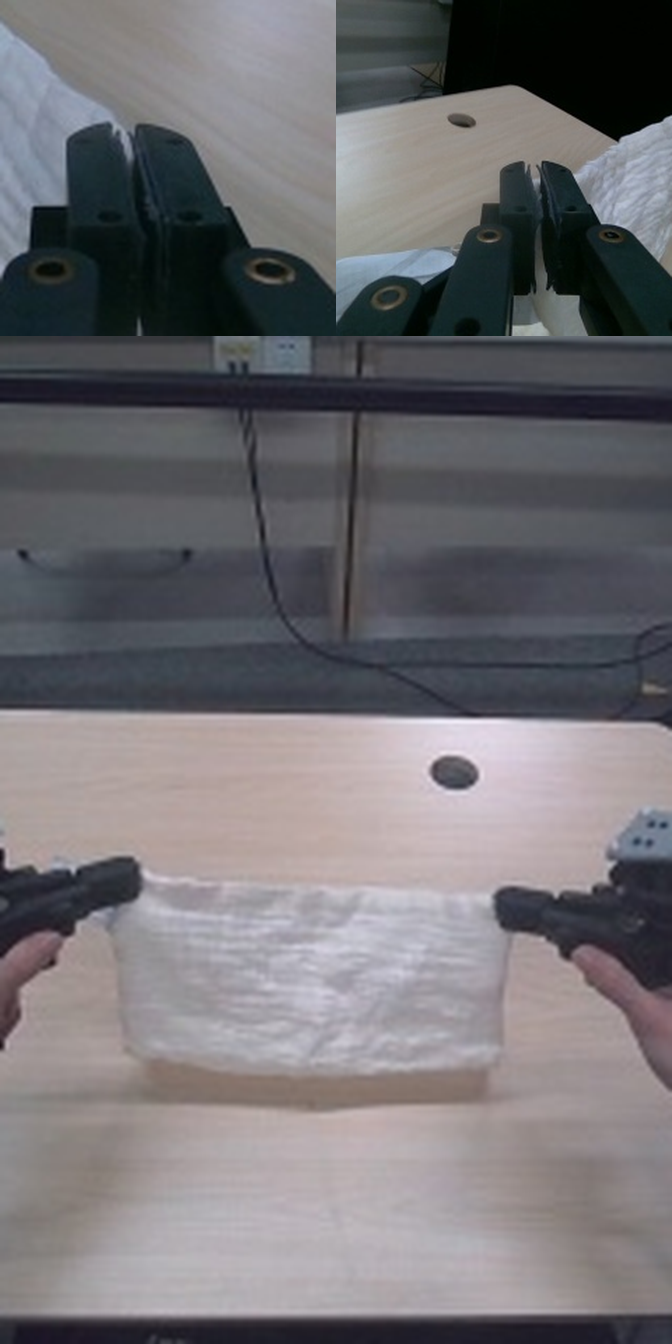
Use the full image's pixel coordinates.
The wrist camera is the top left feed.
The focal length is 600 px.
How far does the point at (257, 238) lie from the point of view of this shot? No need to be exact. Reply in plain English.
It's about 301 mm away.
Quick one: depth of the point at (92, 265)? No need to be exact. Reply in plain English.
It's 71 mm away.
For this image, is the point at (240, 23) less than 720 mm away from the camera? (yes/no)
Yes.
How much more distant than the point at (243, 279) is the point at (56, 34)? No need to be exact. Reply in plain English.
Roughly 345 mm.
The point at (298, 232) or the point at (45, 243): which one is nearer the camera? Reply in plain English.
Closer: the point at (45, 243)
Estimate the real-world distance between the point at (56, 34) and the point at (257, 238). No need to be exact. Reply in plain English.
The distance is about 210 mm.
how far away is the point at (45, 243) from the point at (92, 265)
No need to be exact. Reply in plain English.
Somewhere around 16 mm.
